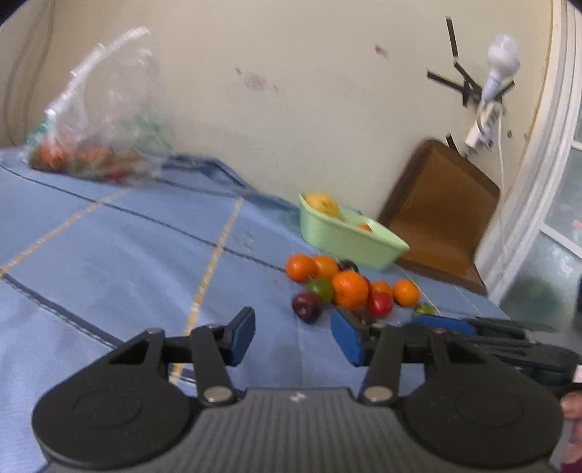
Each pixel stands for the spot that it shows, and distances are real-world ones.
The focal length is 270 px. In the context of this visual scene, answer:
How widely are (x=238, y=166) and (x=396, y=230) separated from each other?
1.200 feet

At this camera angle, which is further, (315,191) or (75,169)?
(315,191)

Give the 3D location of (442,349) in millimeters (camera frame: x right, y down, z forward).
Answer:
(48, 33, 77)

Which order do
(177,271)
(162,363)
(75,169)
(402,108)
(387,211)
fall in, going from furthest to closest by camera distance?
(387,211)
(402,108)
(75,169)
(177,271)
(162,363)

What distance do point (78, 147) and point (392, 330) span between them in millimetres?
418

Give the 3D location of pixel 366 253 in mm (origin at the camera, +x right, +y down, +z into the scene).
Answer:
(98, 5, 383)

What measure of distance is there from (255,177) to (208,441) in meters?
0.503

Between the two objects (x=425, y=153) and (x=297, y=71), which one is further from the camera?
(x=425, y=153)

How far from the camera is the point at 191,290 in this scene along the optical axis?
19.8 cm

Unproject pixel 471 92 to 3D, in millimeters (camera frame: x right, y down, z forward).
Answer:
(412, -375, 466)

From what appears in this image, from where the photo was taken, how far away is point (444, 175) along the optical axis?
0.533 metres

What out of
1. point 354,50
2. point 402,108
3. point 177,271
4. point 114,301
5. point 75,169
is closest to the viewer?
point 114,301

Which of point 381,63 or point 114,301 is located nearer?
point 114,301

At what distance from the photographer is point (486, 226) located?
649 mm

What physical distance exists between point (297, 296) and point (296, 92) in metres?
0.394

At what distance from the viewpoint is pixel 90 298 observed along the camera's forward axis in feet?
0.465

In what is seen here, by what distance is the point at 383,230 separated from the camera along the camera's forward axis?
0.485 m

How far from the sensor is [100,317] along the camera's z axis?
13.5 cm

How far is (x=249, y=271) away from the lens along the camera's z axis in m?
0.261

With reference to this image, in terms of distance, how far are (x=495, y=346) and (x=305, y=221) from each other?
11.88 inches

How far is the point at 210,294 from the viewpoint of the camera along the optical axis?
8.05 inches

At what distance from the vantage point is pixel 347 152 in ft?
1.676

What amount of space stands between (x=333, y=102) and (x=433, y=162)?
248 millimetres
